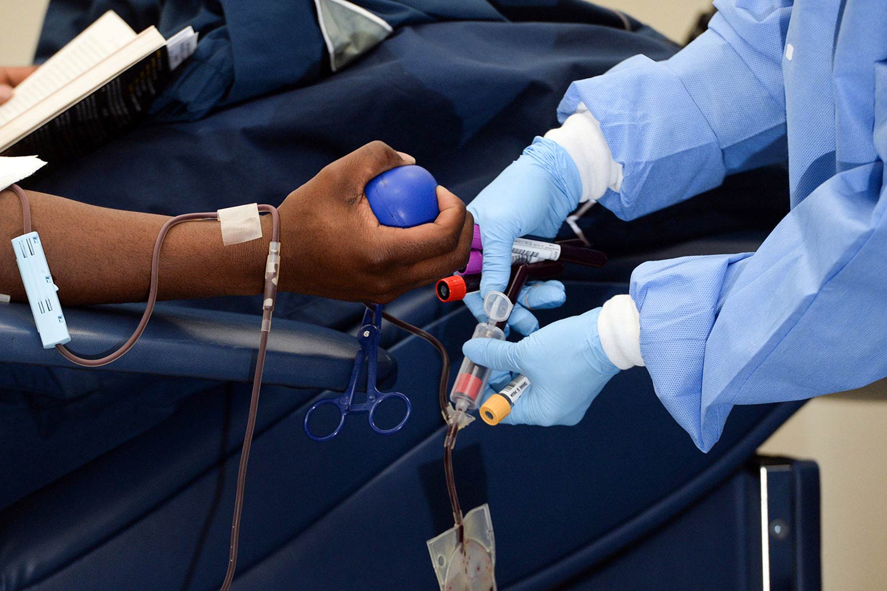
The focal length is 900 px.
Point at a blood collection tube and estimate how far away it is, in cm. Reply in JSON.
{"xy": [546, 251], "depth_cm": 59.2}
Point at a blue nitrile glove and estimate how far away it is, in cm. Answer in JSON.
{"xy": [524, 206], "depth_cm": 59.5}
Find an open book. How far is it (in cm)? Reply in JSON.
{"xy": [75, 94], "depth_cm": 62.3}
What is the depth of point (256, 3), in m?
0.674
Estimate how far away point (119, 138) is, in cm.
69.8
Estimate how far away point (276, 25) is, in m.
0.675
